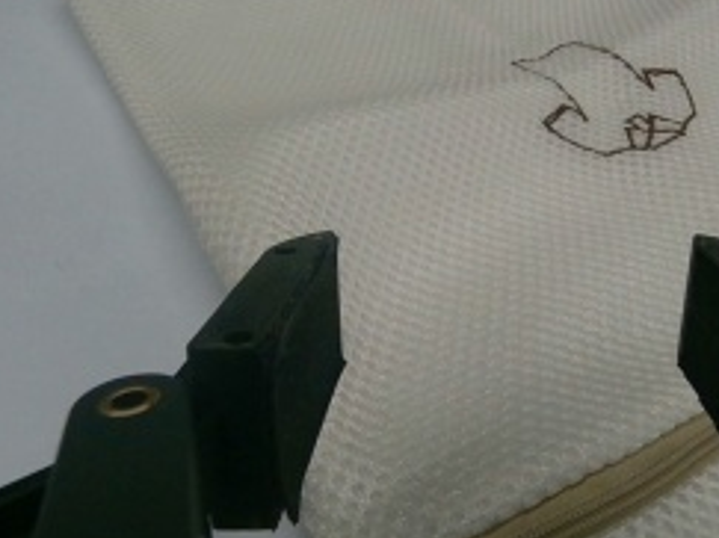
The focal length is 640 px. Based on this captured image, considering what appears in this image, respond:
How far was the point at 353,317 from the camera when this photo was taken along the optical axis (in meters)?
0.17

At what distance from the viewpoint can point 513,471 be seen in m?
0.13

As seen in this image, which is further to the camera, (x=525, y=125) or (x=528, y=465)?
(x=525, y=125)

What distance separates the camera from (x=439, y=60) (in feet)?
0.81

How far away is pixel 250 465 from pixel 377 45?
215 mm

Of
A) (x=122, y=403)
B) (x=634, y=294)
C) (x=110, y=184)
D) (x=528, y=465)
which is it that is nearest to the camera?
(x=122, y=403)

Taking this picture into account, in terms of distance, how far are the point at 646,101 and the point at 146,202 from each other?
17.8cm

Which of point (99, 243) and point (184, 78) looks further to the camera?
point (184, 78)

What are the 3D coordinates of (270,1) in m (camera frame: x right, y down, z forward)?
(-0.038, -0.116, 0.281)

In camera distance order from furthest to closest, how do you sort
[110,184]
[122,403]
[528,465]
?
[110,184] > [528,465] > [122,403]

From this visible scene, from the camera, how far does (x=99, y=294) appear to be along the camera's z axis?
18.1 cm

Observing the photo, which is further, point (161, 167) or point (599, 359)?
point (161, 167)

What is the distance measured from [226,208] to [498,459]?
10.6 centimetres

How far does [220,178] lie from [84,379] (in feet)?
0.23

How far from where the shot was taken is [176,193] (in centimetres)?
20.5

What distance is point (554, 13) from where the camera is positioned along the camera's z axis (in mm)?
274

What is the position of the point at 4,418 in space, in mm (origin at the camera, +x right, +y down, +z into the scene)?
(-79, 34, 158)

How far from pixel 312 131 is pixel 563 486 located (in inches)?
5.27

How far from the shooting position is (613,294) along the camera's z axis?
16.3 cm

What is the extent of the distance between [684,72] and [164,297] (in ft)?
0.69

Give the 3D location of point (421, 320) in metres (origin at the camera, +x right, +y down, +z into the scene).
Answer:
(0.016, 0.013, 0.164)

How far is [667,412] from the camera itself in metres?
0.14

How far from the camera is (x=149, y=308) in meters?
0.17
